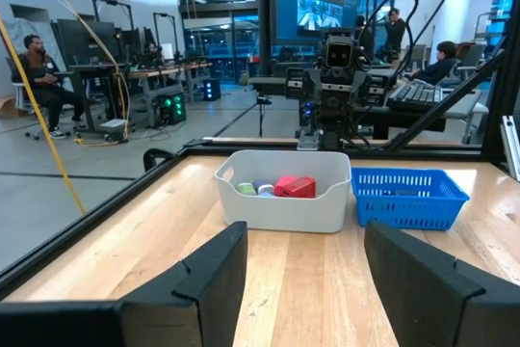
end effector approach offset of the blue tray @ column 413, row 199: 29 cm.
jaw tips to the red block @ column 299, row 188 forward along the approach axis: 35 cm.
the blue tray sideways distance from gripper: 17 cm to the right.
